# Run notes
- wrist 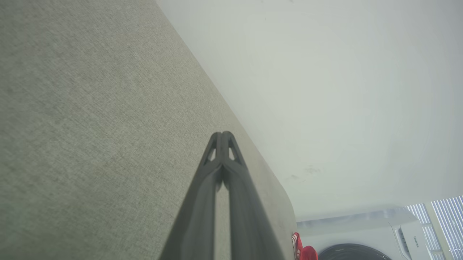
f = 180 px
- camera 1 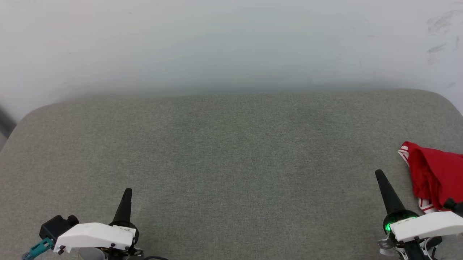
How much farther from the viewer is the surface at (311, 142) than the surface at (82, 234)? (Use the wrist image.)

Approx. 63.9 cm

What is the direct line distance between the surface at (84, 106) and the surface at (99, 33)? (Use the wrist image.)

Approx. 9.8 cm

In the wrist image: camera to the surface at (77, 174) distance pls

Approx. 13.4 cm

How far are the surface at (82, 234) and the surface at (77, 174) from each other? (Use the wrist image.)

Approx. 4.5 cm

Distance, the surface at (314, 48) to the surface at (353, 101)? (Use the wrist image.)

Approx. 25.9 cm

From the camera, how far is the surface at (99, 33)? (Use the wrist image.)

Approx. 19.4 cm

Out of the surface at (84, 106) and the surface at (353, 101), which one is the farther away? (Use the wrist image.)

The surface at (353, 101)

